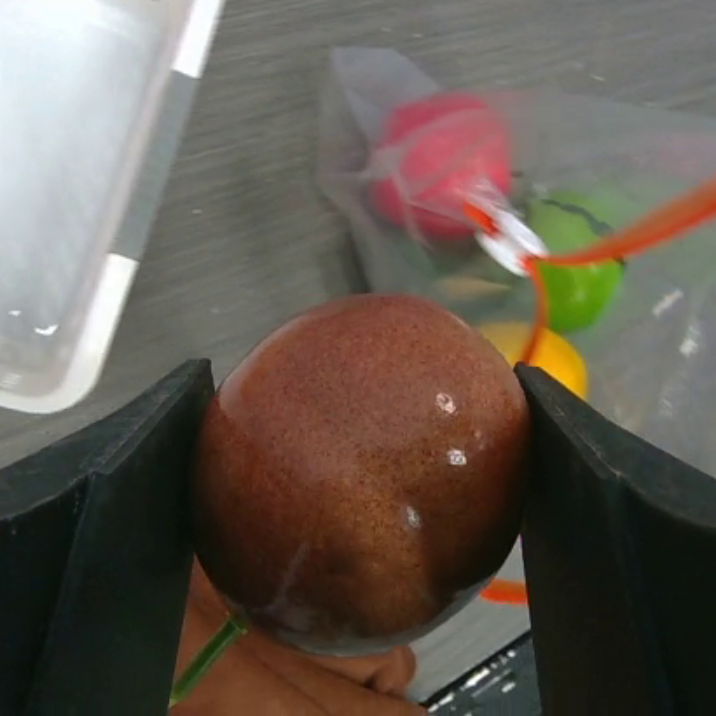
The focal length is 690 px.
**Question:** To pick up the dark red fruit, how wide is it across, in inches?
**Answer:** 2.2 inches

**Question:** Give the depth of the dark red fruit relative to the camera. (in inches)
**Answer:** 3.9 inches

